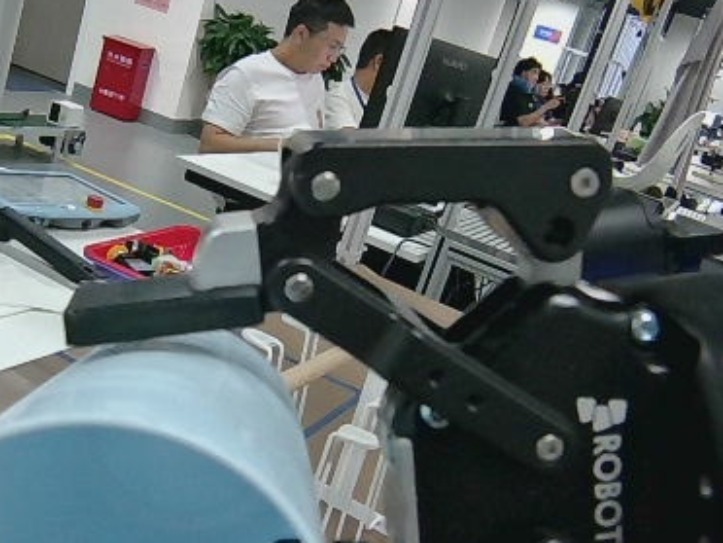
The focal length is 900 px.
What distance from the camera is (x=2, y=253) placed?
49.36 inches

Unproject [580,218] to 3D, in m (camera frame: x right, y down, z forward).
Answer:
(0.042, -0.010, 0.178)

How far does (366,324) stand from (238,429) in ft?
0.107

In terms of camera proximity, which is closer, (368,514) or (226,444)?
(226,444)

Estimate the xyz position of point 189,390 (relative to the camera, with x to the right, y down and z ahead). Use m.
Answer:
(-0.031, 0.021, 0.159)

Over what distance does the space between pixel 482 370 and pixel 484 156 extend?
0.134 ft

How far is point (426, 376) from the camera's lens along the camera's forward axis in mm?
172

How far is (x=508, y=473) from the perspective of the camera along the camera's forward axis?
18.1 cm

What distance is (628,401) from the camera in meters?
0.182

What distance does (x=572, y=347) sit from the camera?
0.180 meters

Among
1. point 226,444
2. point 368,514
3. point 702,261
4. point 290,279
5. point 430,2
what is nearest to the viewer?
point 226,444

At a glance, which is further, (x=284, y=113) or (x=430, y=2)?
(x=284, y=113)

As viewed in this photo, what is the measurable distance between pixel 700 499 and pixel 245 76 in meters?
2.809

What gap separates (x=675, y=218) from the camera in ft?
0.831

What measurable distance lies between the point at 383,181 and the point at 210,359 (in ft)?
0.170

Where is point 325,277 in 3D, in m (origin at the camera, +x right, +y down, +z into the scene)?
(-0.007, 0.001, 0.166)

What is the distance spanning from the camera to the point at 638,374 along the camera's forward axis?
0.181 meters

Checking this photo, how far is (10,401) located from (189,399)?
0.650 m

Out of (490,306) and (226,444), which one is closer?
(226,444)

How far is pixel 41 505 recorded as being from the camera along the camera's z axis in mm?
180

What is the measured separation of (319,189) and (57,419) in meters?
0.063

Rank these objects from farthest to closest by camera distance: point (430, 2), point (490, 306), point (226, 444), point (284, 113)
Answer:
point (284, 113) → point (430, 2) → point (490, 306) → point (226, 444)

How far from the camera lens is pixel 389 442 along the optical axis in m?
0.180
